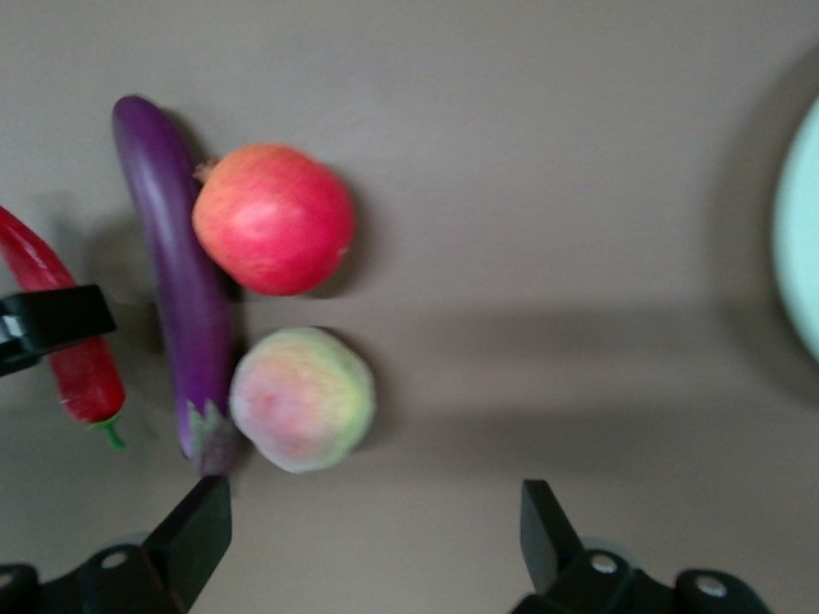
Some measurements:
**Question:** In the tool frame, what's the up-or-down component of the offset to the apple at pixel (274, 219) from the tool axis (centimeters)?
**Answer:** up: 9.3 cm

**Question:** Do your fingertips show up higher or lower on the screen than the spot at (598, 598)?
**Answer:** higher

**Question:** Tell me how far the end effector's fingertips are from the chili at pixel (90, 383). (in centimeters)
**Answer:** 19.8 cm

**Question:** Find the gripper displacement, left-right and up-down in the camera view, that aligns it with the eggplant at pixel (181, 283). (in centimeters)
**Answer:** left: 11.8 cm, then up: 6.1 cm

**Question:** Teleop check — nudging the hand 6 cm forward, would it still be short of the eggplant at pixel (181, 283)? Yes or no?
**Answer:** yes

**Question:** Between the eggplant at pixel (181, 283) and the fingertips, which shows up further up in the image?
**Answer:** the eggplant at pixel (181, 283)

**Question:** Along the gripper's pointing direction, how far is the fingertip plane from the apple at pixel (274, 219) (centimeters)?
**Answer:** 8.0 cm

